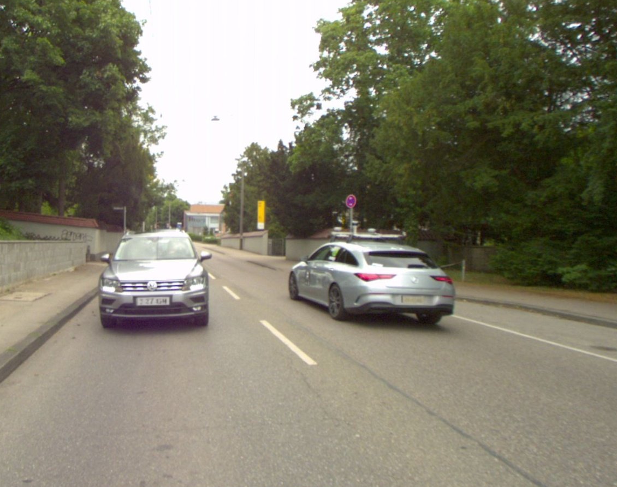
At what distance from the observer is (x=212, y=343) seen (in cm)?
763

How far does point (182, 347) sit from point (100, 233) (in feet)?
68.1

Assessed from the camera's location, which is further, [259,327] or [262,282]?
[262,282]

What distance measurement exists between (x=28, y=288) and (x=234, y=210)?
54.3 metres

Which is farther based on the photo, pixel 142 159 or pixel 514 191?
pixel 142 159

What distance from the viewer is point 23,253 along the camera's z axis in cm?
1188

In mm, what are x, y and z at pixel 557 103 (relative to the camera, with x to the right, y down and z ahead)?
(7261, -4383, 18455)

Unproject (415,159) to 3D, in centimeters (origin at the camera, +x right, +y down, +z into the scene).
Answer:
(311, -273, 1781)

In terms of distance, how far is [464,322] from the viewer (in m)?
7.61

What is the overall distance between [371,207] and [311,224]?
343 cm

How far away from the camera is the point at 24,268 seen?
11976mm

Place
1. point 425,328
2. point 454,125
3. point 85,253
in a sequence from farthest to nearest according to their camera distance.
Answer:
point 85,253 → point 454,125 → point 425,328

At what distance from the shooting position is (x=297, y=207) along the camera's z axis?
31135 mm

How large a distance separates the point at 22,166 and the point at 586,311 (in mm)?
18778

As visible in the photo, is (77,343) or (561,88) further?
(561,88)

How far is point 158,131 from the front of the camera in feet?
128

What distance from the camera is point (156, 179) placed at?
38.2 metres

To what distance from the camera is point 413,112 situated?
17007 millimetres

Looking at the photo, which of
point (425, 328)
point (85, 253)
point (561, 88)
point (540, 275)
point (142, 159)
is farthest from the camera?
point (142, 159)

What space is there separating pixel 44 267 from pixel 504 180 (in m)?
15.2

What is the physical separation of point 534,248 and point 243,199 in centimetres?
3982

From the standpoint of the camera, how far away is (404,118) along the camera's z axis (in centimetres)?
1762

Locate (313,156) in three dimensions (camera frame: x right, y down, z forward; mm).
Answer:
(-104, -4804, 28643)
